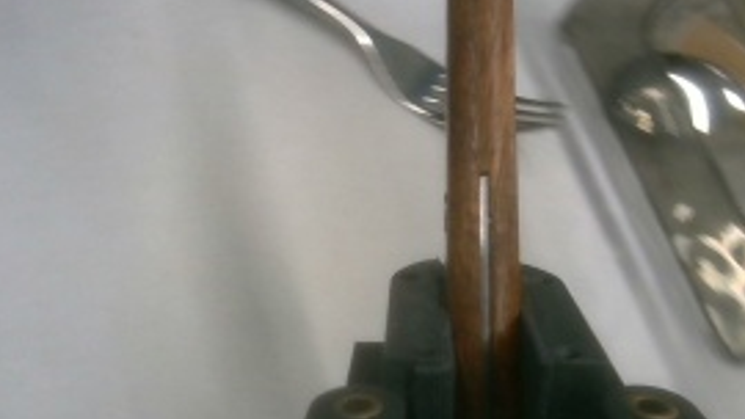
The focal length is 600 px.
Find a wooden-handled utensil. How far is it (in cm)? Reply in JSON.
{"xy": [478, 106], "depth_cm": 8.9}
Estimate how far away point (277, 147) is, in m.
0.173
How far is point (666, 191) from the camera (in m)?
0.208
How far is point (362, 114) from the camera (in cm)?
18.8
